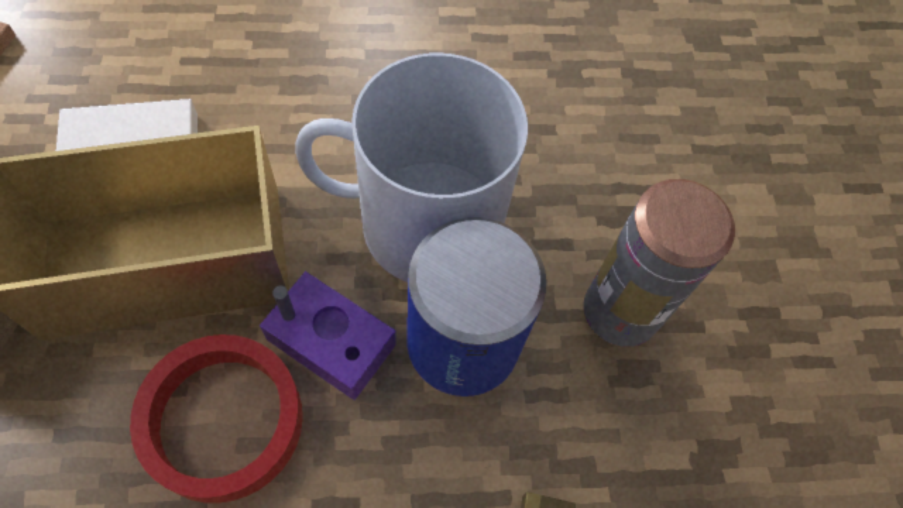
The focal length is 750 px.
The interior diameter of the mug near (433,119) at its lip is 10 centimeters.
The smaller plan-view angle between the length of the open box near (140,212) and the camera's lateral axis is 11°.
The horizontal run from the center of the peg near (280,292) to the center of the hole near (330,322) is 3 centimeters.
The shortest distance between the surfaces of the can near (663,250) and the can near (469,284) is 5 centimeters.
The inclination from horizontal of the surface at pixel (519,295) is 0°.
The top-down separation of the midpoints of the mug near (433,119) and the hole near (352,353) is 12 centimeters.
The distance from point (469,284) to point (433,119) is 15 centimeters.
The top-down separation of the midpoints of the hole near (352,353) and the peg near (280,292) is 5 centimeters.
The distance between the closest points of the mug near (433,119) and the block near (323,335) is 4 centimeters.
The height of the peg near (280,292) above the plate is 4 centimeters.
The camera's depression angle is 64°.
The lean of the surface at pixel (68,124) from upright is 90°.
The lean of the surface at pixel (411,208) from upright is 0°.
